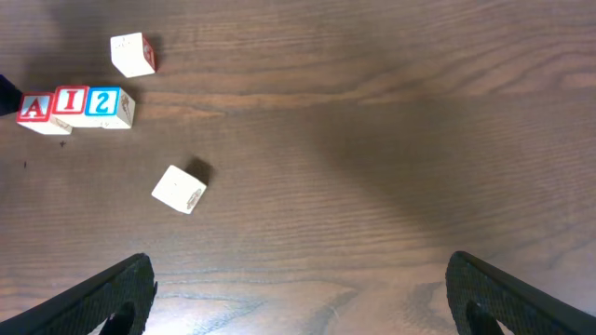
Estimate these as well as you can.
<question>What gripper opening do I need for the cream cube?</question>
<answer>Approx. 4 centimeters.</answer>
